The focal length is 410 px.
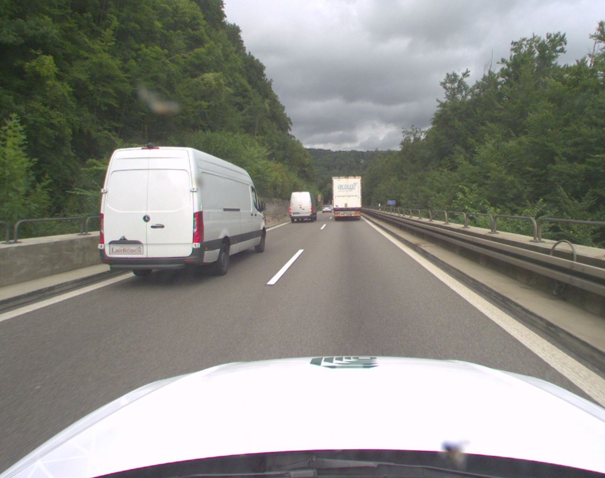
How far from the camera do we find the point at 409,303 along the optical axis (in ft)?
20.2

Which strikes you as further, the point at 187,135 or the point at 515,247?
the point at 187,135

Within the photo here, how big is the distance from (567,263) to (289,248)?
10056 millimetres

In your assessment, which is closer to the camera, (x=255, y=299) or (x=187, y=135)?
(x=255, y=299)

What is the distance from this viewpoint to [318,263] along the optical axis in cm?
1053

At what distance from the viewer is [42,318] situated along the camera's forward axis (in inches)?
249

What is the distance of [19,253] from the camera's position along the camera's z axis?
307 inches

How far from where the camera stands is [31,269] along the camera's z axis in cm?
809

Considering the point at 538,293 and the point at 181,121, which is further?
the point at 181,121

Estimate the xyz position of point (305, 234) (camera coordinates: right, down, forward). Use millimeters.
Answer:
(239, -269, 20784)

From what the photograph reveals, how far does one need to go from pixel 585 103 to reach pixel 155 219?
2425cm

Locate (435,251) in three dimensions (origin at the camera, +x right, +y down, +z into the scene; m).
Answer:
(3.75, 0.33, 11.12)

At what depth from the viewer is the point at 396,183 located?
6329 centimetres

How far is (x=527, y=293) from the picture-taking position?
5838 millimetres

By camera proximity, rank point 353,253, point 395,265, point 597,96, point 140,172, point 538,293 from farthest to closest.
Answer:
point 597,96, point 353,253, point 395,265, point 140,172, point 538,293

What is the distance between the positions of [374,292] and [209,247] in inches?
140

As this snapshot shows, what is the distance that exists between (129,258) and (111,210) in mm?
785

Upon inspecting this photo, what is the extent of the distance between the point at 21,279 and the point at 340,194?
93.7 ft

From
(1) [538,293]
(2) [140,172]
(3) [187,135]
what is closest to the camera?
(1) [538,293]

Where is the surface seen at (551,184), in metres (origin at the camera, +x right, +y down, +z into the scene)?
(13.40, -2.88, 20.48)

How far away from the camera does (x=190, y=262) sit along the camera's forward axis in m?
7.28

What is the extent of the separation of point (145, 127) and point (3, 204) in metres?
23.4

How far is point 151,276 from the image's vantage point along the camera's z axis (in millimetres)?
6513
